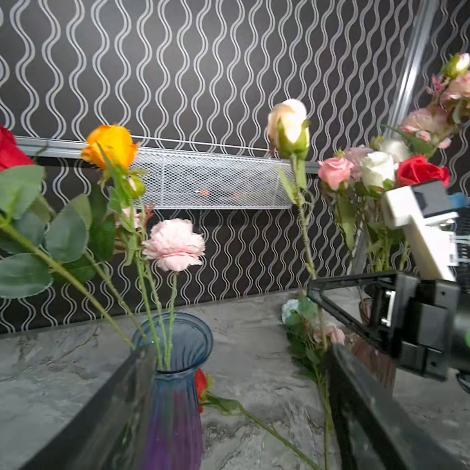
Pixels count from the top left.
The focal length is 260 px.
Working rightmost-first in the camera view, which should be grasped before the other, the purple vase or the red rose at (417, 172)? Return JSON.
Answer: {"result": "the red rose"}
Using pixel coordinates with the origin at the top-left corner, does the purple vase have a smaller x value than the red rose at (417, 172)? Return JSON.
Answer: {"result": "yes"}
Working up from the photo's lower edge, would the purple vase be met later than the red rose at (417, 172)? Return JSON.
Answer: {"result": "no"}
